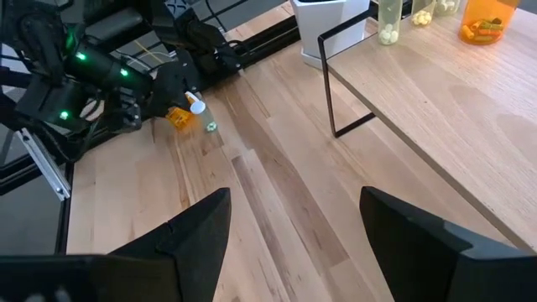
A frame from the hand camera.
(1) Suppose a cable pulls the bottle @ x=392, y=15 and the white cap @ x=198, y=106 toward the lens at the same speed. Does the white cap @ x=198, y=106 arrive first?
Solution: no
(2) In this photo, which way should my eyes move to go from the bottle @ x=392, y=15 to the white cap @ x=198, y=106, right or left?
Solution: left
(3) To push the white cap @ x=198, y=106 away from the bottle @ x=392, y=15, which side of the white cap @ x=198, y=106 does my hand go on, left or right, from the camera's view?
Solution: right
